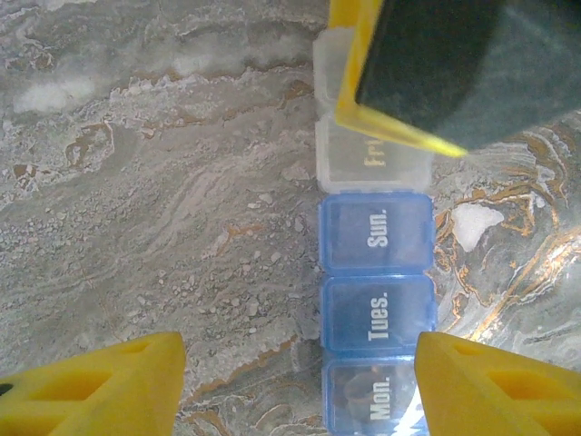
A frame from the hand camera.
The estimated depth of the pill organiser at (374, 232) from the camera is 12.4 cm.
Along the camera's viewing axis, the spot at pixel (211, 264) is 14.5 cm out.
Comparing the spot at pixel (461, 147) and the spot at pixel (516, 193), the more distant object is the spot at pixel (516, 193).
The camera is separated from the spot at pixel (103, 104) by 14.4 cm.
The depth offset of the spot at pixel (174, 410) relative to the spot at pixel (119, 419) is 2.6 cm.
The spot at pixel (446, 268) has a depth from the camera of 14.6 cm.
